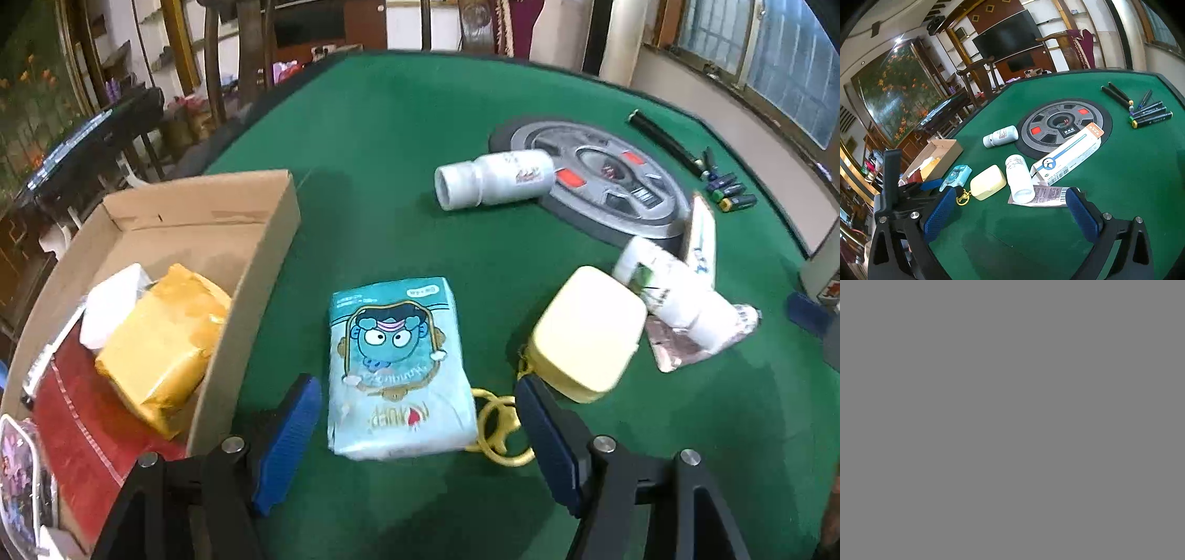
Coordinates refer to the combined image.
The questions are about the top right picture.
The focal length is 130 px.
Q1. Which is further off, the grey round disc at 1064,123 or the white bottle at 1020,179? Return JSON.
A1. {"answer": "grey round disc"}

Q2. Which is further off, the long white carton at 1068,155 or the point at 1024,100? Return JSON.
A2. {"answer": "point at 1024,100"}

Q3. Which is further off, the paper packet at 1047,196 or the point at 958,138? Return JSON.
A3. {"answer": "point at 958,138"}

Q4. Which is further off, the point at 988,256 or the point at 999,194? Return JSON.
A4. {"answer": "point at 999,194"}

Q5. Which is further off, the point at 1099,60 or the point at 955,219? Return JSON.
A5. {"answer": "point at 1099,60"}

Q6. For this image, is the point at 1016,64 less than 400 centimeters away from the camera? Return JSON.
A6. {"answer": true}

